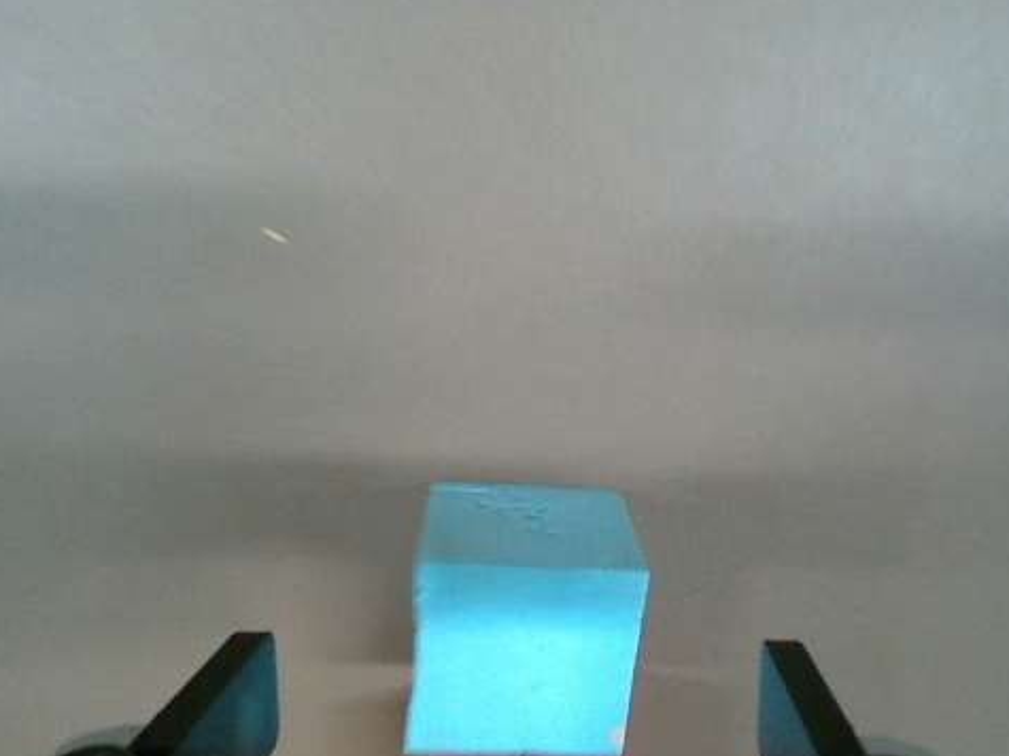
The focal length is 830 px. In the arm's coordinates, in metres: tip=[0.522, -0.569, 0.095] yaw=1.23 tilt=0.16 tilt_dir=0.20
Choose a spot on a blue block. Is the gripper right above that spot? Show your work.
Blue block: pixel (529, 576)
Spot straight below the gripper: (515, 577)
Gap right in the picture ≈ 0.003 m
Gap up in the picture ≈ 0.000 m
Picture right, in the arm's axes = (cos(yaw), sin(yaw)) = (cos(1.23), sin(1.23)) = (0.334, 0.942)
Picture up, in the arm's axes = (-sin(yaw), cos(yaw)) = (-0.942, 0.334)
Move = gap right * picture right + gap up * picture up = 0.003 * (0.334, 0.942) + 0.000 * (-0.942, 0.334) = (0.001, 0.003) m
Goal = tip + move = (0.522, -0.569) + (0.001, 0.003) = (0.523, -0.566) m
Length of the move = sqrt(0.001^2 + 0.003^2) = 0.003 m
Lined up (within 0.02 m)? 0.003 < 0.02, so yes
